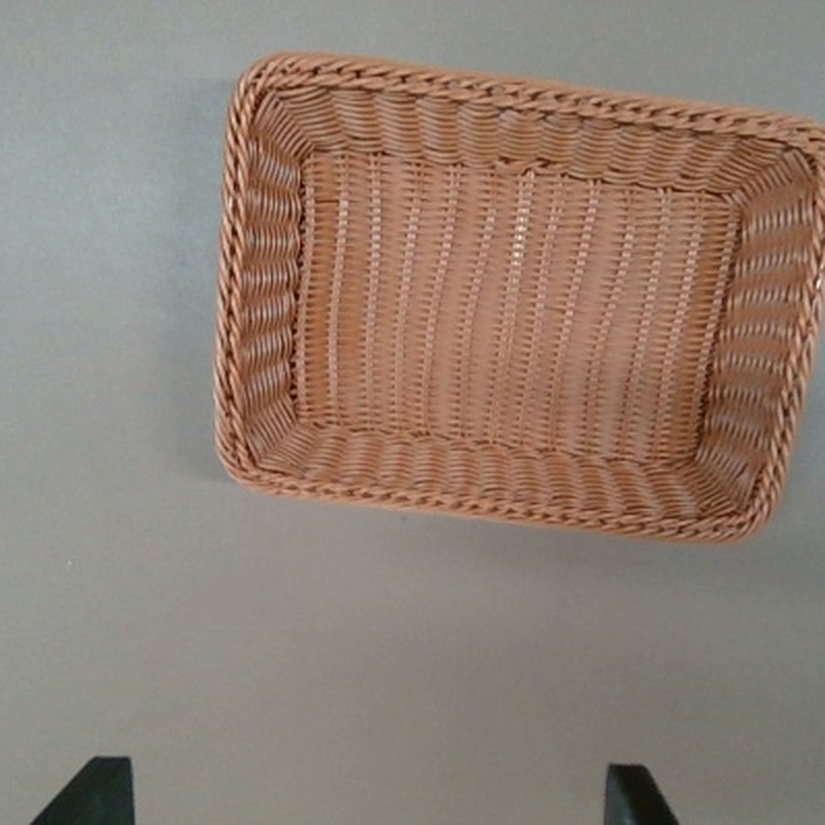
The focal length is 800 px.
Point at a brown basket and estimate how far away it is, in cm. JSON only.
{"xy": [513, 298], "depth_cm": 51.6}
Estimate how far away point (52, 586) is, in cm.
57.3
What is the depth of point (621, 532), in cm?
50.2
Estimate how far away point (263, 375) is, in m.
0.501
